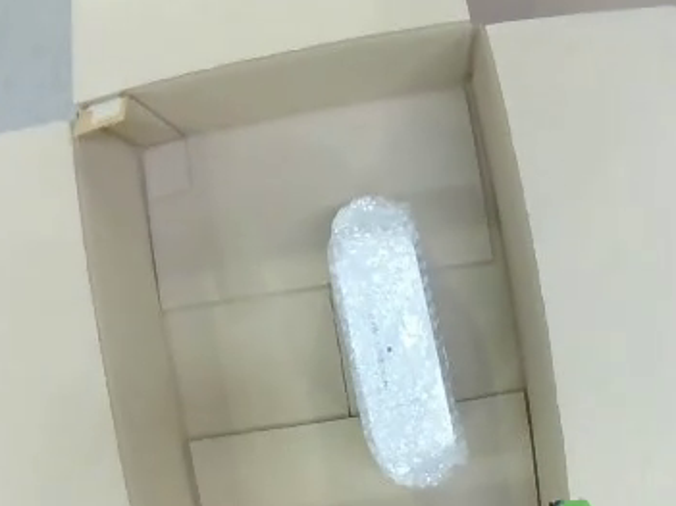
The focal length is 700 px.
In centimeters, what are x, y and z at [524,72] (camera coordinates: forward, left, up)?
(36.7, -10.2, 10.1)

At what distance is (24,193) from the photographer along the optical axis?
1.280 feet

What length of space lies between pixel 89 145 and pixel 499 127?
25.0cm

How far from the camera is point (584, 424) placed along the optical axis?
354 mm

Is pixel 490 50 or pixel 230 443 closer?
pixel 490 50

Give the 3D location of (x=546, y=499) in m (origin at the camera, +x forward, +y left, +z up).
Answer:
(0.420, -0.138, -0.158)

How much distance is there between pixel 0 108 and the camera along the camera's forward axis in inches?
56.60

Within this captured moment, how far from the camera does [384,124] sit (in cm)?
47.7

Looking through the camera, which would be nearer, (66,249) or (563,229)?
(563,229)

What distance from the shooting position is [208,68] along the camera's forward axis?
1.280 feet

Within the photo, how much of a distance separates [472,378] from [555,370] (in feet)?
0.354

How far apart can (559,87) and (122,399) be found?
1.024ft

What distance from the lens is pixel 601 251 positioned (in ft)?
1.174

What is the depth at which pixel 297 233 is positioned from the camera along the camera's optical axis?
0.481 meters

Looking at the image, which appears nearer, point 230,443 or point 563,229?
point 563,229

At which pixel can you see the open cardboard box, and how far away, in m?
(130, 326), 0.433 m

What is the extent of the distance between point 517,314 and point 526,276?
59 millimetres

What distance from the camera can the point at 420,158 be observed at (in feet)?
1.552
